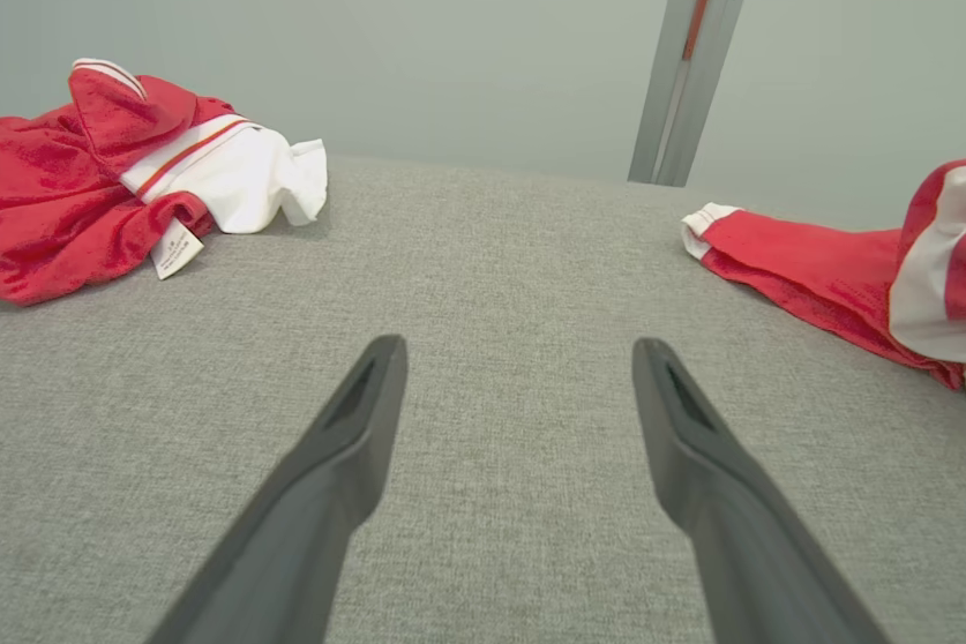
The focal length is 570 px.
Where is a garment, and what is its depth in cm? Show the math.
Pixel: (140, 165)
Edges: (92, 60), (149, 252)
Span in the image = sqrt((149 - 92)^2 + (252 - 60)^2) = 200 px
True span ≈ 10.0 cm
Distance from the camera = focal length * true span / span in the image = 570 * 10.0 / 200 = 28.5 cm
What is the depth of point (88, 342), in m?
0.237
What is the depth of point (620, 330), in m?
0.265
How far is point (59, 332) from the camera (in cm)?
24.1
